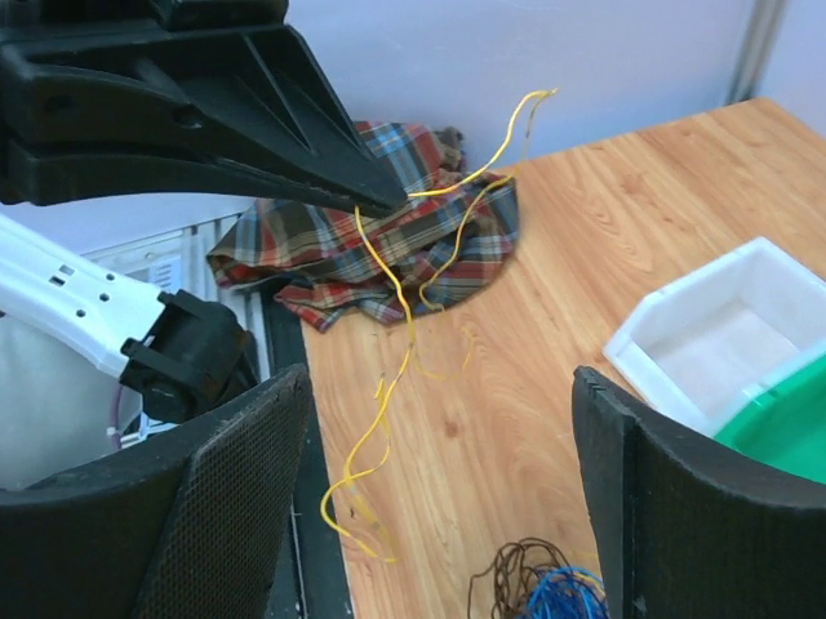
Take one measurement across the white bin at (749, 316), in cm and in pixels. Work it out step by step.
Real size: about 12.0 cm
Edge pixels: (694, 272), (773, 385)
Apparent size = sqrt((773 - 694)^2 + (385 - 272)^2) = 138 px
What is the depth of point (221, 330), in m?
0.43
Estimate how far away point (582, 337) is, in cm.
55.9
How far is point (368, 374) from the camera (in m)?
0.55
